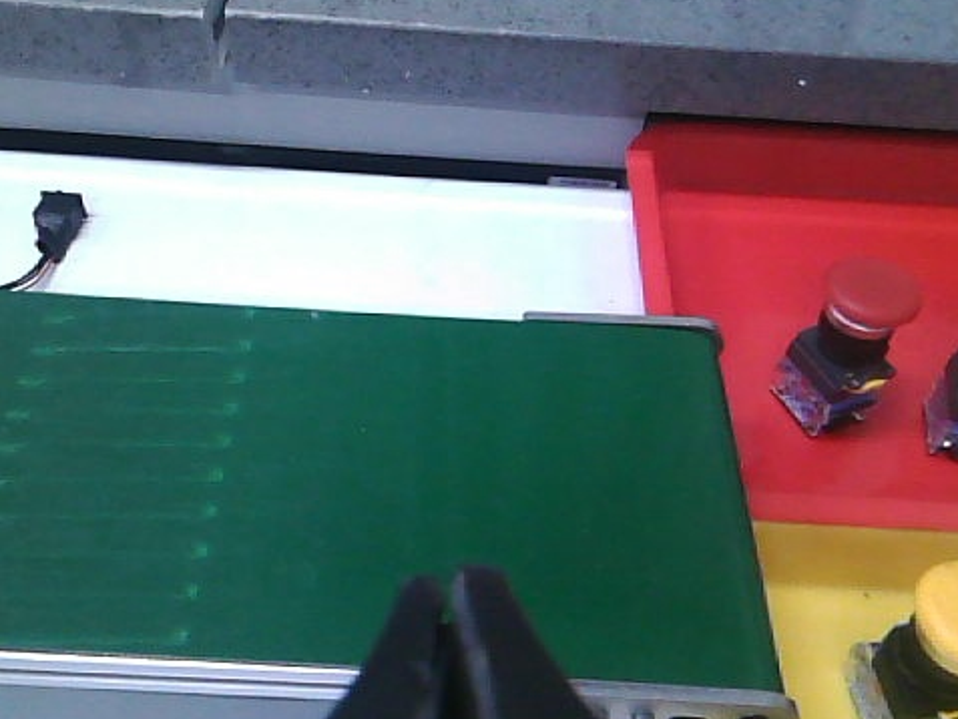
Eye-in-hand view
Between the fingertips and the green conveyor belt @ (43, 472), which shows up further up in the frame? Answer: the green conveyor belt @ (43, 472)
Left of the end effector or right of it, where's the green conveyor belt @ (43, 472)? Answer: left
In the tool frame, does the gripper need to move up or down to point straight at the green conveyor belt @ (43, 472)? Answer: down
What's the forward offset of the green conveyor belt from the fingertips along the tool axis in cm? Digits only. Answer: 20.5
